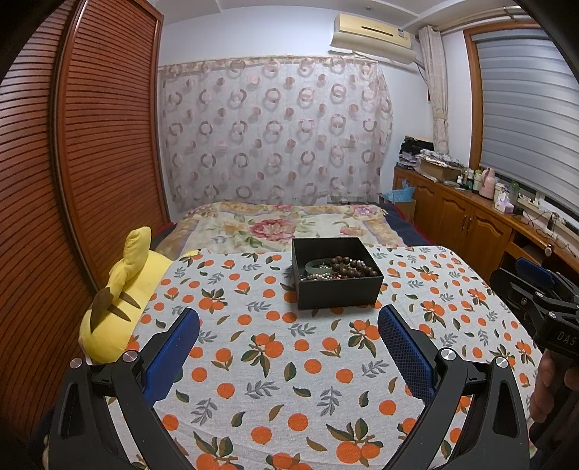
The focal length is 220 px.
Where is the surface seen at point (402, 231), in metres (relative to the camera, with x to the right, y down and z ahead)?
(0.676, -0.089, 1.211)

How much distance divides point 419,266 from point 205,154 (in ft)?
6.818

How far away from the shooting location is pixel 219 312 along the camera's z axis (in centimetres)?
32.0

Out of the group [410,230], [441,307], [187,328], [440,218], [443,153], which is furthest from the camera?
[443,153]

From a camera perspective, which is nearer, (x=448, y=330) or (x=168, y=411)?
(x=168, y=411)

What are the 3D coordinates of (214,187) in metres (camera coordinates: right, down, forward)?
(-0.746, -0.589, 2.087)

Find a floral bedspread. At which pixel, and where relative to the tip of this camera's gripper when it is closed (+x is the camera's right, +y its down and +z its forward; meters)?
[286,227], offset (-0.019, -0.139, 1.125)

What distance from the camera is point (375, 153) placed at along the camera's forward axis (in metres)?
2.022

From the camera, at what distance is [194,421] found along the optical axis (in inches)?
6.58

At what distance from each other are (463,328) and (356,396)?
0.222 meters

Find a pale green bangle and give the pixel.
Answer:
(318,268)

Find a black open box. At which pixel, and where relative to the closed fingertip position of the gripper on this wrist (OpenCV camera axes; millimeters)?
(340, 293), offset (75, 34, 185)

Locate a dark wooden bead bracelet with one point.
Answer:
(352, 267)

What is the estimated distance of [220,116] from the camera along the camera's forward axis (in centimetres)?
176.7

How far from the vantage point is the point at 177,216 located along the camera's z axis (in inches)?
85.91

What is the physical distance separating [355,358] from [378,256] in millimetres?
267

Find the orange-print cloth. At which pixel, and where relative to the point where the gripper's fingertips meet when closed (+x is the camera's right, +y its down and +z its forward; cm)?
[290, 372], offset (0.1, 11.6, 10.5)

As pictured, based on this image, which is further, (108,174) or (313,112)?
(313,112)

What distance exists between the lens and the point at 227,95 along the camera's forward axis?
1.677 m

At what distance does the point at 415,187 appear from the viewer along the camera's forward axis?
1.815 metres

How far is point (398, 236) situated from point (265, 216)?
0.820m

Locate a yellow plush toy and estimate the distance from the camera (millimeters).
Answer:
(119, 300), 426 millimeters

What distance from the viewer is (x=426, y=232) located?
1695 mm
